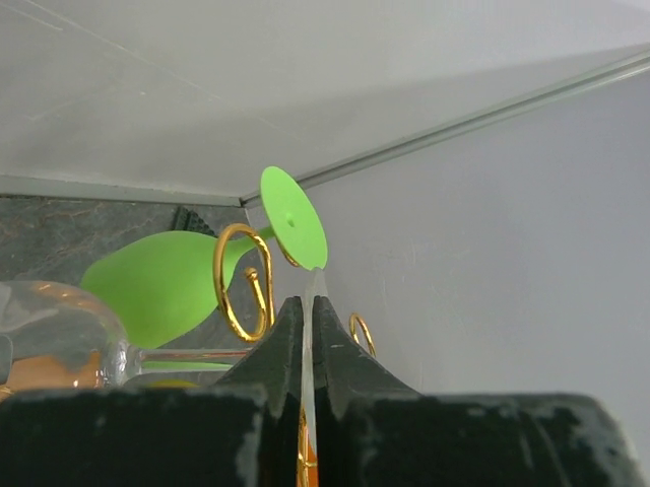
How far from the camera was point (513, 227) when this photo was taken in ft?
2.870

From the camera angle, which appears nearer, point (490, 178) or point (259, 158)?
point (259, 158)

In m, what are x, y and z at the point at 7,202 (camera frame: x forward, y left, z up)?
(0.454, 0.336, 0.044)

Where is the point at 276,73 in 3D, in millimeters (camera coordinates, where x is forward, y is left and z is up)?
(427, 47, 166)

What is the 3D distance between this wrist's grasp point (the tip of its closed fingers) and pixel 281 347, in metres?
0.057

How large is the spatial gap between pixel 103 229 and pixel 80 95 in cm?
25.0

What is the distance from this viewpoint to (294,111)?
1.775 ft

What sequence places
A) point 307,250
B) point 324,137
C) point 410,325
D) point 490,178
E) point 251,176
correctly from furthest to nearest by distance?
point 410,325 → point 490,178 → point 251,176 → point 324,137 → point 307,250

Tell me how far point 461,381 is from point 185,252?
772 millimetres

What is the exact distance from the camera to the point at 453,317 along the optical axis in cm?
91.7

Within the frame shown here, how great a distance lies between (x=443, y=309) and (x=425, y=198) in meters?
0.237

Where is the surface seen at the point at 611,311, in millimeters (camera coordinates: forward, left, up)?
(834, -544, -130)

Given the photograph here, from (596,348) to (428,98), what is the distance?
1.928 ft

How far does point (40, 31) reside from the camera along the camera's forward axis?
10.91 inches

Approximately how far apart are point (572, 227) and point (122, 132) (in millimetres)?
795

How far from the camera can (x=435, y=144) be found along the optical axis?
0.907 metres

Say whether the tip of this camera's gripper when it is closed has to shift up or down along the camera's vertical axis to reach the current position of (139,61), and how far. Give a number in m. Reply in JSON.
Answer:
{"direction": "up", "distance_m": 0.161}

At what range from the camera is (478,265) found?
897mm

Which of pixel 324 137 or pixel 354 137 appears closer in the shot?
pixel 324 137

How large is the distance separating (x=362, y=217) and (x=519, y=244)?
32.2 cm

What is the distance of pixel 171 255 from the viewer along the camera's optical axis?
31.2 centimetres

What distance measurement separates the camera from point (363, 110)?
623 mm

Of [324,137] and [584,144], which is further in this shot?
[584,144]

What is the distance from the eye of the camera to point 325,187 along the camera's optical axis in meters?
0.979

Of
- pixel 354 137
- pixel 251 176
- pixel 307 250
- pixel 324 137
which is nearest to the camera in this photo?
pixel 307 250

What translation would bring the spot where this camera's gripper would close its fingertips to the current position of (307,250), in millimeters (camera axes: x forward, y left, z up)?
(136, 7, 15)

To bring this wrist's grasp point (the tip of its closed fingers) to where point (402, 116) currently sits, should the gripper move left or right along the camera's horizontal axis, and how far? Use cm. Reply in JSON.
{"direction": "right", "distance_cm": 13.1}
